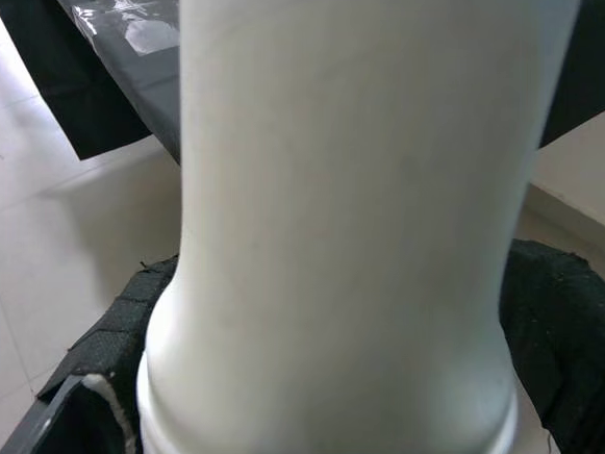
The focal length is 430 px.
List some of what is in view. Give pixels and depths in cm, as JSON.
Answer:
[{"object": "leg", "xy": [345, 223], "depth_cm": 5.6}]

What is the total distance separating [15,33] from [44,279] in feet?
1.61

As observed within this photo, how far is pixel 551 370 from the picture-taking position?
6.8cm

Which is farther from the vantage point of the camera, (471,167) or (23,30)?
(23,30)

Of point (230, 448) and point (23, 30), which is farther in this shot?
point (23, 30)

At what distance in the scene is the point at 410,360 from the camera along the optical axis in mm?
64

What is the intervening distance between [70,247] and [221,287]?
1.05 metres

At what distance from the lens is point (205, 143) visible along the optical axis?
0.06m

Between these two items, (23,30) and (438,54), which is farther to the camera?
(23,30)

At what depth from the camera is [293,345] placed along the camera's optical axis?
6.2 centimetres

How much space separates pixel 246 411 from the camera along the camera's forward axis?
63 millimetres

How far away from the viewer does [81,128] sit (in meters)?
0.97

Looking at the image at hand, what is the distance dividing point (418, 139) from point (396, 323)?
0.03m

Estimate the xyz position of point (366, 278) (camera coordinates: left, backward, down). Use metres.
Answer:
(-0.009, -0.059, 0.007)

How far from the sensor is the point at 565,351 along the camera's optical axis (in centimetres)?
6.6

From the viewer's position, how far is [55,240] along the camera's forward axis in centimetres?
98.8

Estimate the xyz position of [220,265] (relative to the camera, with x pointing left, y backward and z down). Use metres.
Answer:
(0.012, -0.064, 0.006)
